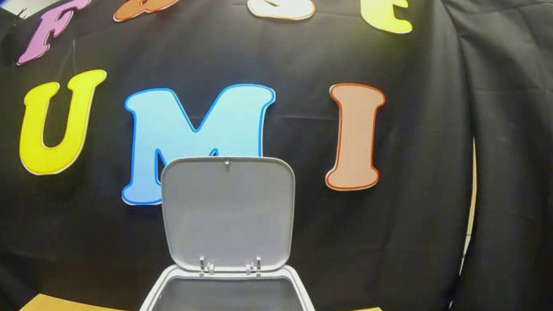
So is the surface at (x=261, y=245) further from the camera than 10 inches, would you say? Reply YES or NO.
YES
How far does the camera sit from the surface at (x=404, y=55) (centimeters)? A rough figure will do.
65 centimeters
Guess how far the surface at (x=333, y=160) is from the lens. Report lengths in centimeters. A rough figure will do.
60 centimeters
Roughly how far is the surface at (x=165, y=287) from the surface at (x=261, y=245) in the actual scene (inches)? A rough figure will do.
6 inches
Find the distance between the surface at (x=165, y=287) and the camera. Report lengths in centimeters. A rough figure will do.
31 centimeters
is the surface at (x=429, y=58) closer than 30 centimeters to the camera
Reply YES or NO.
NO
